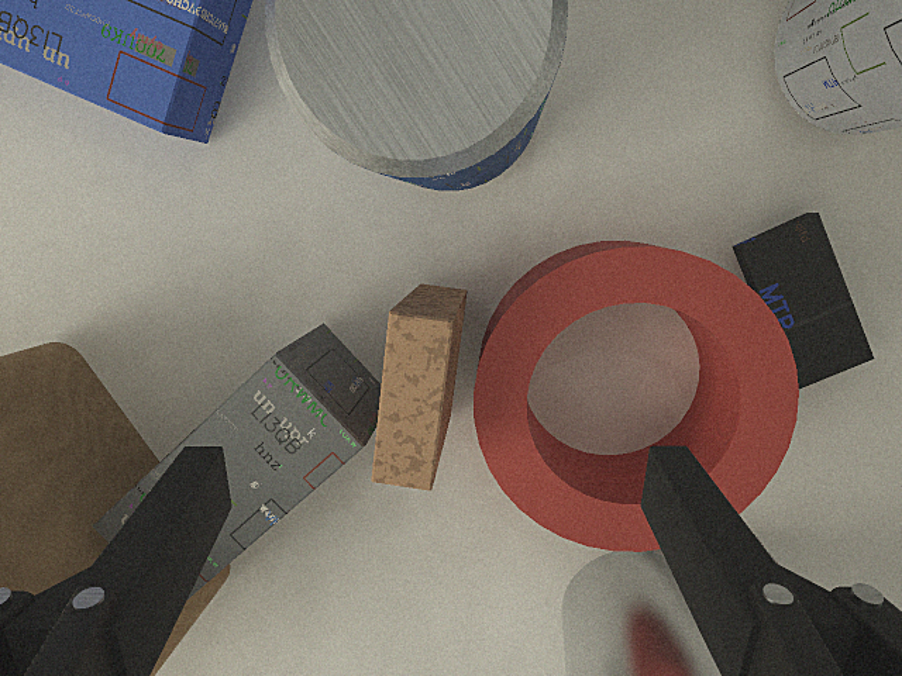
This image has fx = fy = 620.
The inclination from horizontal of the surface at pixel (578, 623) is 87 deg.
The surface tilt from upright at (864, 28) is 0 deg.
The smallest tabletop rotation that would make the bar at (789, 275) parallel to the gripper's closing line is 64 deg.
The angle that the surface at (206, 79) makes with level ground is 90 deg.
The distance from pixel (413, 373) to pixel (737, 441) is 12.1 centimetres.
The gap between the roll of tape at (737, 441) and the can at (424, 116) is 4.0 centimetres.
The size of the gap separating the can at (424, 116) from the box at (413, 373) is 4.0 centimetres.
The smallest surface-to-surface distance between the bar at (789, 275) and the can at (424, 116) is 9.4 centimetres.
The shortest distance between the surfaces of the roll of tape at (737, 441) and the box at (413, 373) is 0.9 centimetres.
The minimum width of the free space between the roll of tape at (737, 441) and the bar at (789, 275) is 0.9 centimetres.
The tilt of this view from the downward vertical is 12 deg.
